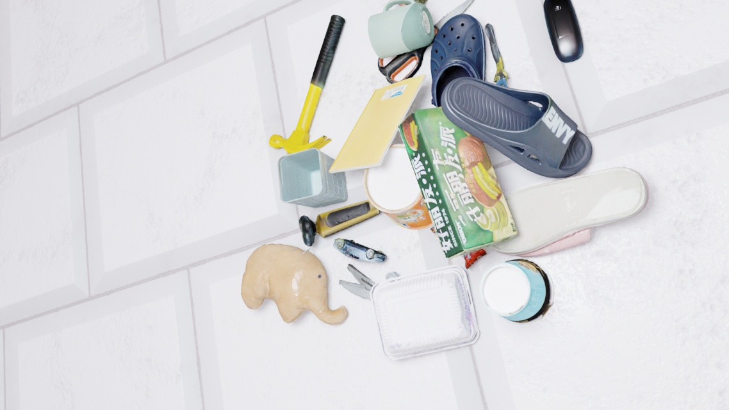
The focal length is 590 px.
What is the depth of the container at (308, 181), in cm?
111.3
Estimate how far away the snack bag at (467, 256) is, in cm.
102.9
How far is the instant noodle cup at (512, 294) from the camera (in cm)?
92.9
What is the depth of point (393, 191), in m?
0.98
